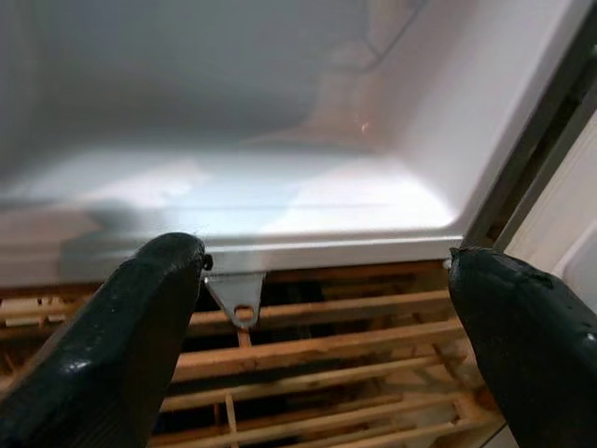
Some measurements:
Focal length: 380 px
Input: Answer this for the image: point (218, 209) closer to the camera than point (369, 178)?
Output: yes
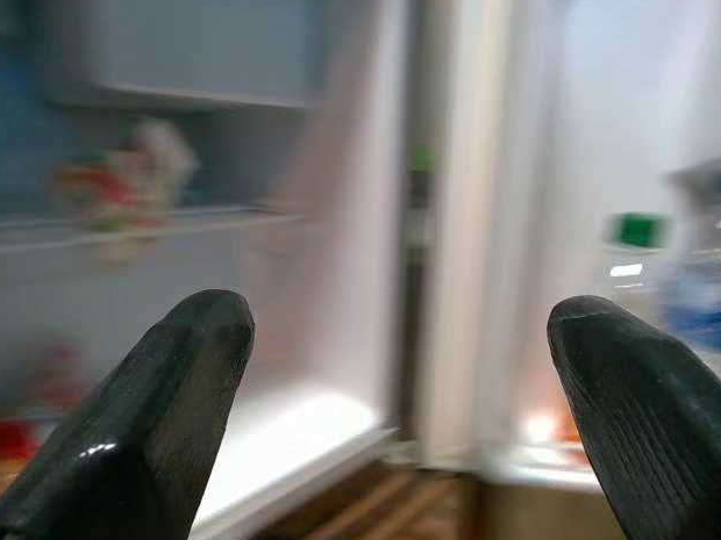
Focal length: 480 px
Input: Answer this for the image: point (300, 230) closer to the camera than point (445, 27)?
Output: no
